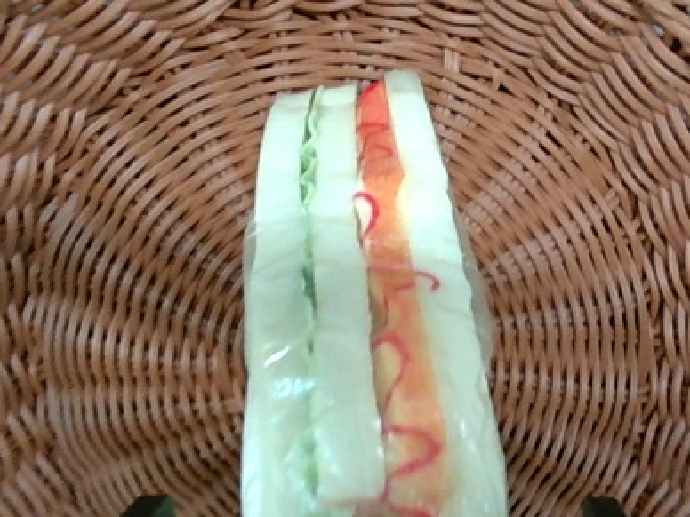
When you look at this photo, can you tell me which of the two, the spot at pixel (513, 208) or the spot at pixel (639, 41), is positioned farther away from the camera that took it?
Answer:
the spot at pixel (513, 208)
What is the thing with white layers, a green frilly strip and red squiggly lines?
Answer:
It is a sandwich, possibly a toy one, in a clear wrapper.
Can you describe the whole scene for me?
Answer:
A sandwich with pale bread, a frilly green layer and an orange filling with red squiggles lies in a brown woven wicker basket. It appears to be wrapped in clear plastic. Two dark tips, probably the gripper's, show at the bottom edge.
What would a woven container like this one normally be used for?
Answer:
It is normally used for holding or carrying things such as food or household items.
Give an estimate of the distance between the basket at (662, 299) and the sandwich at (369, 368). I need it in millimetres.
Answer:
138 mm
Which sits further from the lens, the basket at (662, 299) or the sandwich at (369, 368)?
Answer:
the basket
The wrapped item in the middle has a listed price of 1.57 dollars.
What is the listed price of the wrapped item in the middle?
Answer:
1.57 dollars
